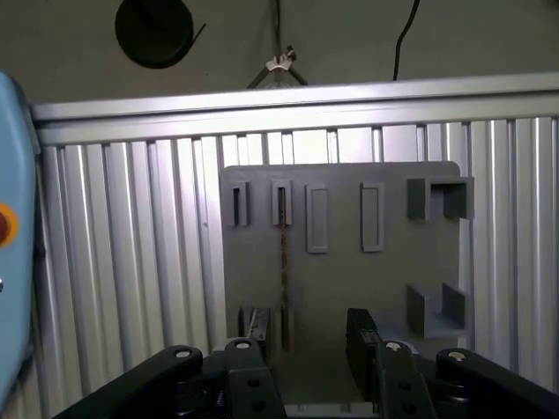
Which is nearest the camera out of pixel <255, 39> and pixel <314, 343>? Tell me briefly.
pixel <314, 343>

Distance of pixel <547, 405> from the lens? Tell me briefly.
Around 3.2 inches.

Is pixel <145, 119> nearer the camera than pixel <398, 57>, or is it the reverse? Tell me briefly.
Pixel <145, 119>.

Quick one: depth of pixel <331, 352>? Tell me briefly.
Around 12.2 inches.

How far from the camera would you say pixel <368, 14> is? Tell me briefly.
Roughly 42.0 inches from the viewpoint.

Tell me how far it is between pixel <368, 14> and pixel <398, 57>. Tell me briefly.
Roughly 6.4 inches in a straight line.

